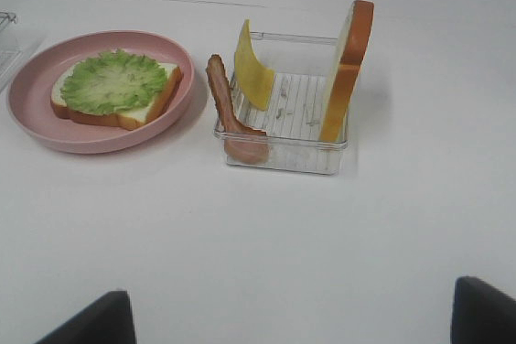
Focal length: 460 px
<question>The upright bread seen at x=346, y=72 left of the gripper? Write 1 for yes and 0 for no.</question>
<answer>0</answer>
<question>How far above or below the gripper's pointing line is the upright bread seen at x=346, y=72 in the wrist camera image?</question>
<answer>2.8 centimetres up.</answer>
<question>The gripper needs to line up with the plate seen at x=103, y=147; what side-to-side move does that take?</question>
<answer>Probably 18.1 centimetres to the left.</answer>
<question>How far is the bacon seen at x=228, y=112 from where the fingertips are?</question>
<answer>35.8 centimetres, roughly.</answer>
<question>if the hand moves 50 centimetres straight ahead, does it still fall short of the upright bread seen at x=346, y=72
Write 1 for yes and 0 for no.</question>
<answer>0</answer>
